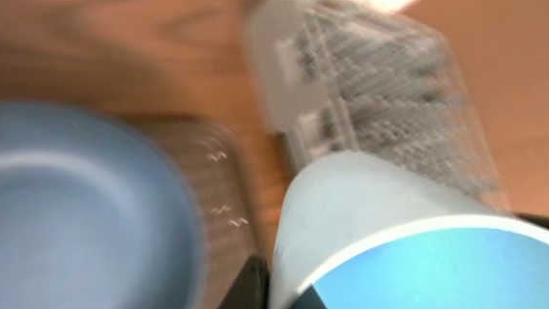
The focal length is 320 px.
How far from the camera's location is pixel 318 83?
13.62 inches

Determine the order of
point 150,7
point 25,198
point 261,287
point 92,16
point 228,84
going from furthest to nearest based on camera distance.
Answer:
point 228,84, point 150,7, point 92,16, point 25,198, point 261,287

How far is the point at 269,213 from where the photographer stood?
38.3 centimetres

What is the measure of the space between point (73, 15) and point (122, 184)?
6.66 inches

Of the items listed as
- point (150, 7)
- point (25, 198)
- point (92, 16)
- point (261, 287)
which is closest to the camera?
point (261, 287)

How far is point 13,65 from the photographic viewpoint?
9.56 inches

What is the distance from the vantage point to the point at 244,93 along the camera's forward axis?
413 mm

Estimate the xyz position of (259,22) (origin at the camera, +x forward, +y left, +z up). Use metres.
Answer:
(0.393, 0.019, 0.164)

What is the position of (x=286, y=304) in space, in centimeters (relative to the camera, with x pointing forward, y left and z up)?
(6.4, -0.2, -3.1)

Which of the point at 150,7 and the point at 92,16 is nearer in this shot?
the point at 92,16

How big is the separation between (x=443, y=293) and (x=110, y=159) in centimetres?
24.0

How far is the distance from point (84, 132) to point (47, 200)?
5.8 centimetres

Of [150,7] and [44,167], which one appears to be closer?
[44,167]

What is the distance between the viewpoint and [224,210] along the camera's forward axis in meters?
0.34

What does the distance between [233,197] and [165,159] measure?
0.289ft

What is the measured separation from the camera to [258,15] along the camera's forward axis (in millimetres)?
393

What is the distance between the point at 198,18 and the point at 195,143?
0.567 feet

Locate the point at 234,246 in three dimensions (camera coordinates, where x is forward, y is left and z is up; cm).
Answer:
(33.2, 4.3, -9.9)

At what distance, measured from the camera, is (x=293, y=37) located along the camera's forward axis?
1.190ft

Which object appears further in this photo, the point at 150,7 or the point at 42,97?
the point at 150,7

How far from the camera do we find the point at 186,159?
0.32 m

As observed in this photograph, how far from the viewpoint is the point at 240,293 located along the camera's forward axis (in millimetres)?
67

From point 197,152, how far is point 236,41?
0.19 metres
